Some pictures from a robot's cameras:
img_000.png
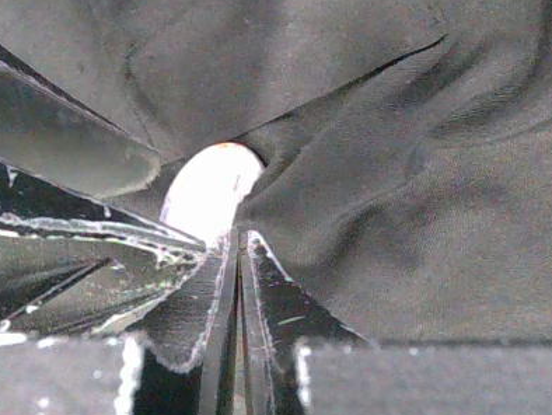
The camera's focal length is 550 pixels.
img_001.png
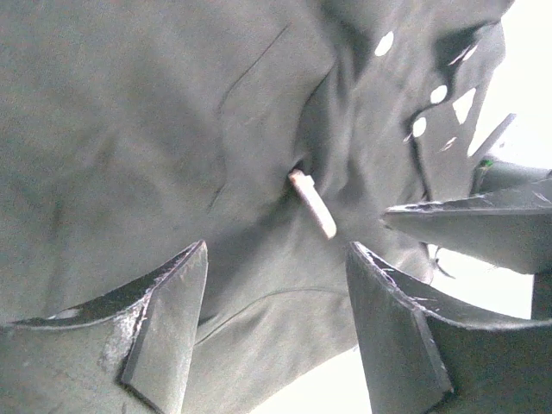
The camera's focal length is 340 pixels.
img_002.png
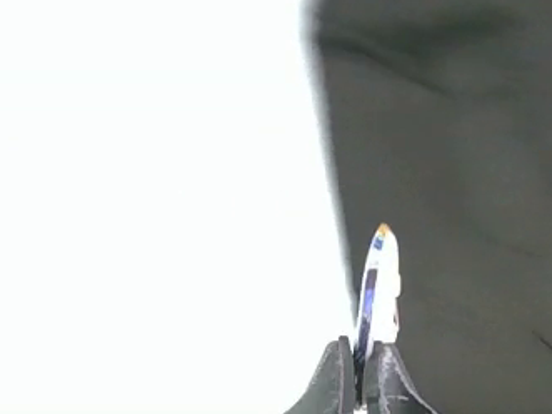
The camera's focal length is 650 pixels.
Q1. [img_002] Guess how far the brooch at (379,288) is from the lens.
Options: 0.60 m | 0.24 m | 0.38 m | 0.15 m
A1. 0.15 m

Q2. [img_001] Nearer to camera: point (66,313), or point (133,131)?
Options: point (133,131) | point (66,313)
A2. point (66,313)

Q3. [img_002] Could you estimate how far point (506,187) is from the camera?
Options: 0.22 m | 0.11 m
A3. 0.22 m

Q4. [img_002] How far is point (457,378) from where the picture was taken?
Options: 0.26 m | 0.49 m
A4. 0.26 m

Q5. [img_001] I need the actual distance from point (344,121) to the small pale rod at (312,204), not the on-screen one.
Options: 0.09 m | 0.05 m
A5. 0.05 m

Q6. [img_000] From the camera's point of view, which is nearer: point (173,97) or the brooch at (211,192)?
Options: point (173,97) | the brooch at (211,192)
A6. the brooch at (211,192)

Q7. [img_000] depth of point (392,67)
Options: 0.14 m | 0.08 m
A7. 0.14 m

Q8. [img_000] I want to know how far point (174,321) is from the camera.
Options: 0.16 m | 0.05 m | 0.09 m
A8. 0.09 m

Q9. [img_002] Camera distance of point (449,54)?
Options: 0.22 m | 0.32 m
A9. 0.22 m

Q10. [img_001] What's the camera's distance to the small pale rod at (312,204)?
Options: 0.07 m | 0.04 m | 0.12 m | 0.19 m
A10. 0.19 m

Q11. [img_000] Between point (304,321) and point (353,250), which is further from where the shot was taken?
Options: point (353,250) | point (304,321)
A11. point (353,250)

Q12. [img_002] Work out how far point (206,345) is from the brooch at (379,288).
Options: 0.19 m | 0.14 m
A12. 0.14 m

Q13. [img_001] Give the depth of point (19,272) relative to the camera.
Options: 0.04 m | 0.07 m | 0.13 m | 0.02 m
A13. 0.13 m

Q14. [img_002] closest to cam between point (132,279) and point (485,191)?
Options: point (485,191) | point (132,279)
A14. point (485,191)

